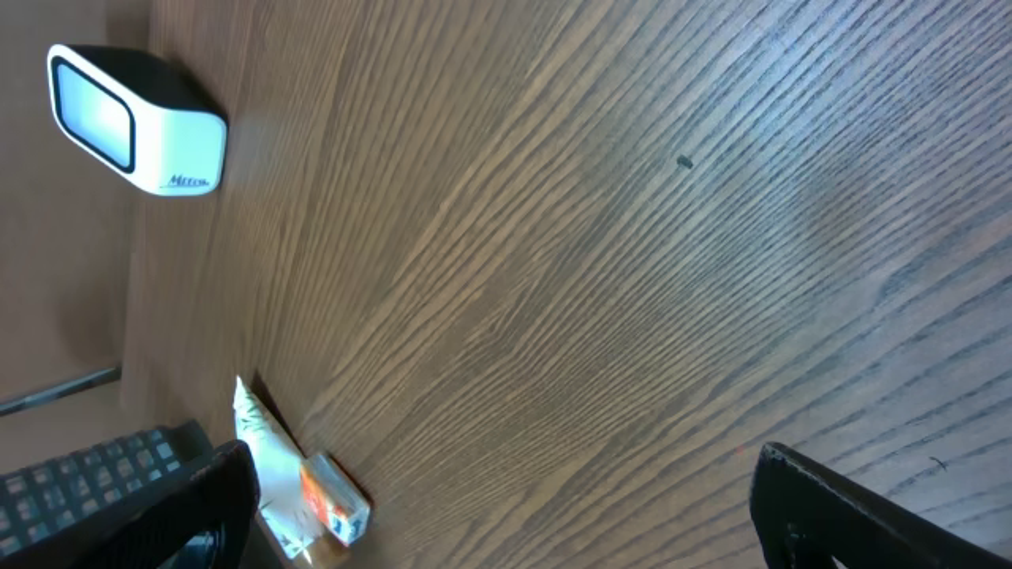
From the image, the width of the white barcode scanner is estimated at 4.0 in.
Seen from the camera, the white Pantene tube lies at a depth of 19.2 in.
